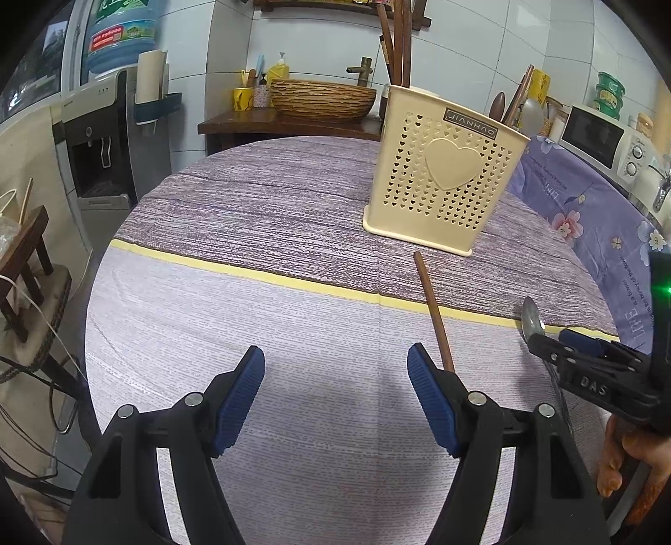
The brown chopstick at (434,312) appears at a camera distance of 7.8 inches.
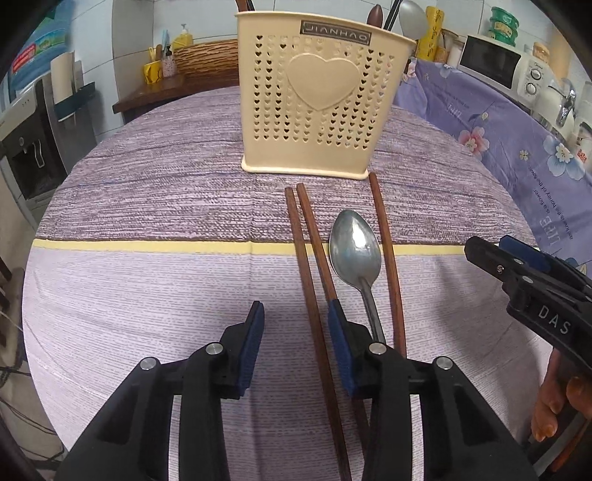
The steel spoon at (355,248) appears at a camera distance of 5.7 inches.
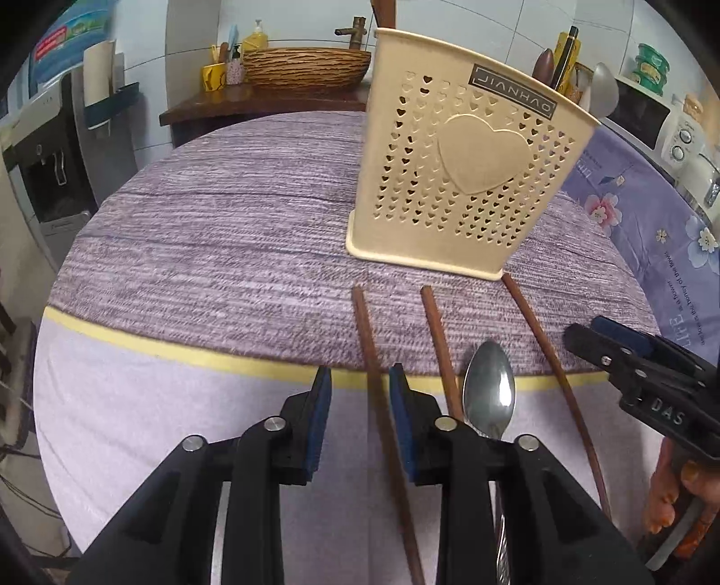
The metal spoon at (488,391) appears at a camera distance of 5.3 inches.
